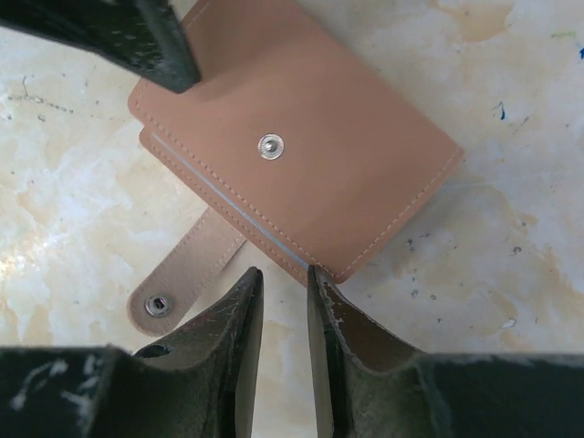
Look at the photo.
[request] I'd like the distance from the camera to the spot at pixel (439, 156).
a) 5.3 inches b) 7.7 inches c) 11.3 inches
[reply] a
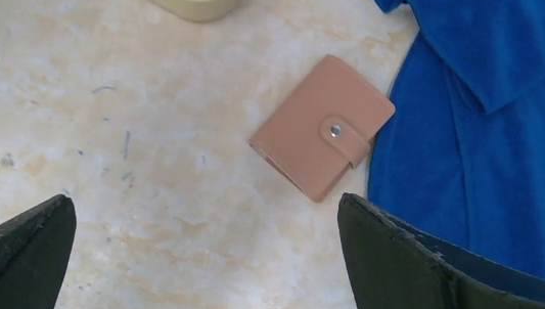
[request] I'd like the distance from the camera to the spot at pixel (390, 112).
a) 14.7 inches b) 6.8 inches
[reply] a
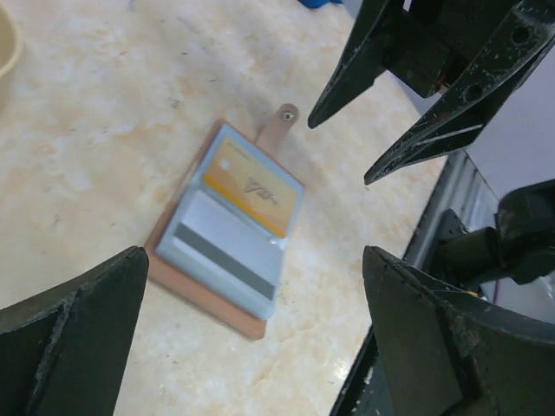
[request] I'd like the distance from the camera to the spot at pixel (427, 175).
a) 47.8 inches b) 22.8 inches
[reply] b
